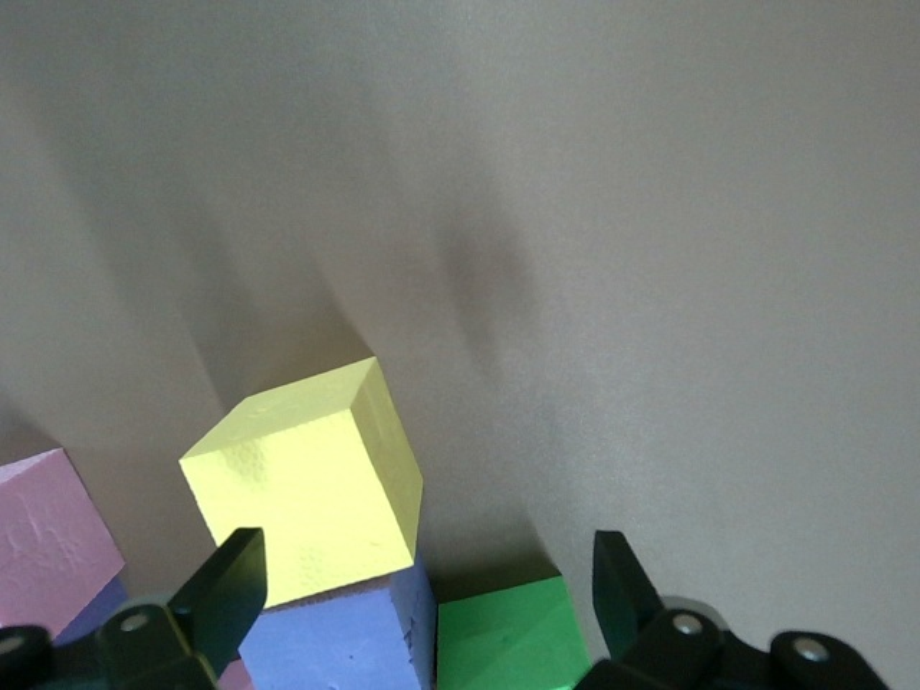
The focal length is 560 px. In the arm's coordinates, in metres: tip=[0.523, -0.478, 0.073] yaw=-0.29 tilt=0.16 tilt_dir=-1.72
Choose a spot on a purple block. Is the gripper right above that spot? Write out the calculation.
Purple block: pixel (362, 636)
Where the gripper would land: (436, 451)
Gap right in the image ~ -0.025 m
Gap up in the image ~ -0.041 m
Image right, in the arm's axes = (cos(yaw), sin(yaw)) = (cos(-0.29), sin(-0.29)) = (0.958, -0.286)
Image up, in the arm's axes = (-sin(yaw), cos(yaw)) = (0.286, 0.958)
Move = gap right * image right + gap up * image up = -0.025 * (0.958, -0.286) + (-0.041) * (0.286, 0.958) = (-0.036, -0.032) m
Target = tip + move = (0.523, -0.478) + (-0.036, -0.032) = (0.487, -0.510) m
Distance to move = sqrt((-0.036)**2 + (-0.032)**2) = 0.048 m
Lined up (within 0.02 m)? 0.048 >= 0.02, so no
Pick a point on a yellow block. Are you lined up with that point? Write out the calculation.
Yellow block: pixel (308, 463)
Where the gripper would land: (436, 451)
Gap right in the image ~ -0.038 m
Gap up in the image ~ 0.025 m (as if seen from straight overhead; perspective puts the point's pixel below the landing spot)
Image right, in the arm's axes = (cos(yaw), sin(yaw)) = (cos(-0.29), sin(-0.29)) = (0.958, -0.286)
Image up, in the arm's axes = (-sin(yaw), cos(yaw)) = (0.286, 0.958)
Move = gap right * image right + gap up * image up = -0.038 * (0.958, -0.286) + 0.025 * (0.286, 0.958) = (-0.029, 0.035) m
Target = tip + move = (0.523, -0.478) + (-0.029, 0.035) = (0.494, -0.443) m
Distance to move = sqrt((-0.029)**2 + 0.035**2) = 0.045 m
Lined up (within 0.02 m)? 0.045 >= 0.02, so no
